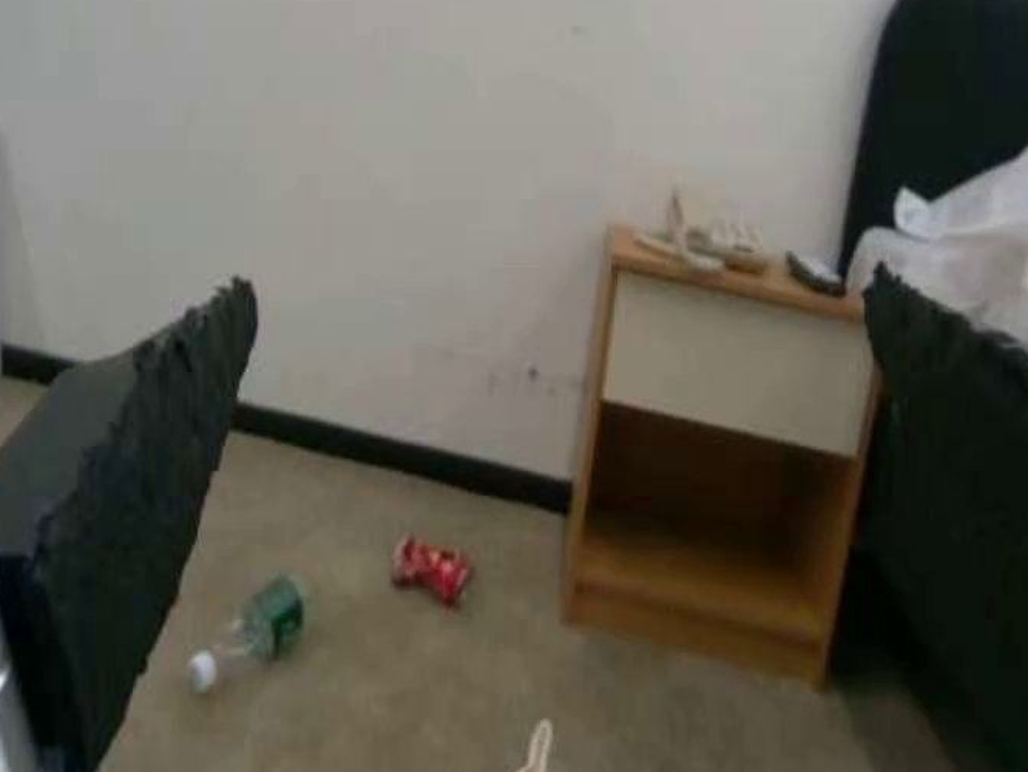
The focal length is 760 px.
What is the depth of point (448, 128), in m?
1.425
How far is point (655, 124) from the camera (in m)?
1.383
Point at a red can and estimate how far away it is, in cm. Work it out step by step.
Location: (434, 565)
Edges: (392, 557), (465, 584)
Size in the image = √((465 − 392)² + (584 − 557)²) = 78 px
True size ≈ 12.1 cm
Distance from the camera = focal length × true size ÷ size in the image = 760 × 12.1 ÷ 78 = 117.9 cm
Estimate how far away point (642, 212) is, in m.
1.406
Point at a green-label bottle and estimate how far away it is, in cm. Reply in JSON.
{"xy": [252, 630], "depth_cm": 96.2}
